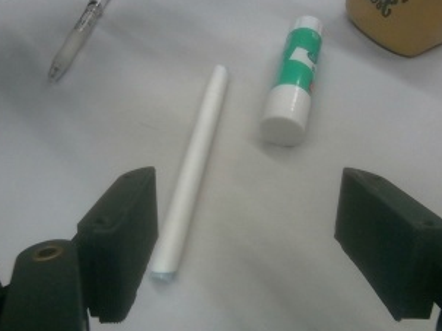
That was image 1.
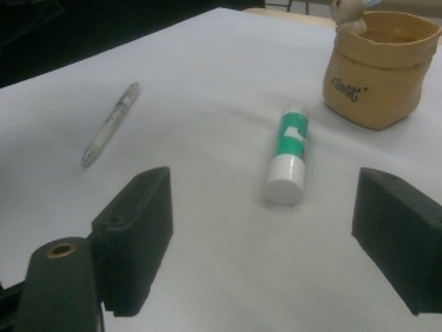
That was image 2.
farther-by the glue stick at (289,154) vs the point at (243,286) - 0.042 m.
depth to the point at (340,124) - 0.271 m.
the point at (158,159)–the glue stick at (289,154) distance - 0.117 m.
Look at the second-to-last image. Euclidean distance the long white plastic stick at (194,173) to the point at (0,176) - 0.124 m.
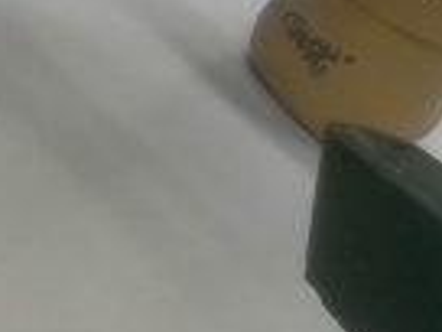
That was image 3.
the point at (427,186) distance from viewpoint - 0.090 m.
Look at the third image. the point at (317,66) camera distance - 0.292 m.
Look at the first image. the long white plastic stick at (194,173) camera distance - 0.180 m.
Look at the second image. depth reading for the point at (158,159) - 0.267 m.
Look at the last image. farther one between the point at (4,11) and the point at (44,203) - The point at (4,11).
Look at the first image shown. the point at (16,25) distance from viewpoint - 0.287 m.
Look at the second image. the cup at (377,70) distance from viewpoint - 0.225 m.
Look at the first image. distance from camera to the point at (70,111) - 0.222 m.
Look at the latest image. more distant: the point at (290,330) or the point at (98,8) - The point at (98,8).
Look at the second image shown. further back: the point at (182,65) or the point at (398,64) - The point at (182,65).
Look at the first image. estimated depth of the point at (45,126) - 0.216 m.
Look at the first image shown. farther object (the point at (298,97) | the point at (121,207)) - The point at (298,97).
